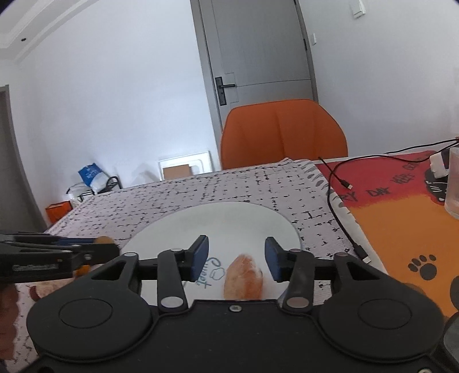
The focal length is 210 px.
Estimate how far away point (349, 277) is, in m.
0.066
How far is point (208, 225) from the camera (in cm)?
28.6
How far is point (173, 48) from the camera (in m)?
1.408
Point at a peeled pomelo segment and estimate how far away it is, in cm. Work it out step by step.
Position in the image: (244, 277)
Edges: (225, 277), (262, 277)
Size in pixels = 262 − 225 = 37 px
Actual size ≈ 3.5 cm
Depth = focal length × actual size ÷ size in pixels = 210 × 3.5 ÷ 37 = 19.9 cm
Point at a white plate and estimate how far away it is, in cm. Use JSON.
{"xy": [236, 228], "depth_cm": 27.2}
